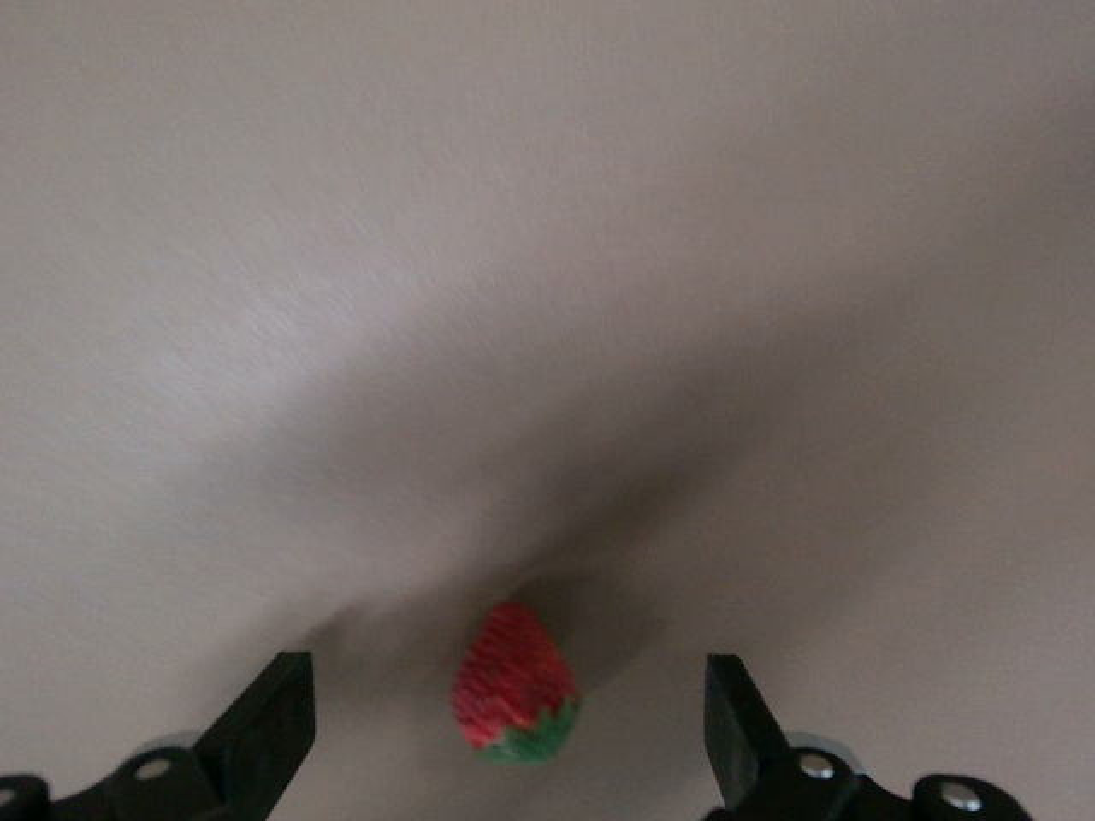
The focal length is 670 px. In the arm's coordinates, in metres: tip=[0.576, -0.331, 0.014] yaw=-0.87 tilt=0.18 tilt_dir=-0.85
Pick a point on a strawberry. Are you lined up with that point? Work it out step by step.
Strawberry: at (515, 696)
Going straight down, the gripper lands at: (511, 668)
Offset right in the picture ~ 0.000 m
Offset up in the picture ~ -0.004 m
Picture right, in the arm's axes = (cos(yaw), sin(yaw)) = (cos(-0.87), sin(-0.87)) = (0.645, -0.764)
Picture up, in the arm's axes = (-sin(yaw), cos(yaw)) = (0.764, 0.645)
Move = offset right * picture right + offset up * picture up = 0.000 * (0.645, -0.764) + (-0.004) * (0.764, 0.645) = (-0.003, -0.003) m
Goal = tip + move = (0.576, -0.331) + (-0.003, -0.003) = (0.573, -0.334) m
Length of the move = sqrt((-0.003)**2 + (-0.003)**2) = 0.004 m
Lined up (within 0.02 m)? 0.004 < 0.02, so yes
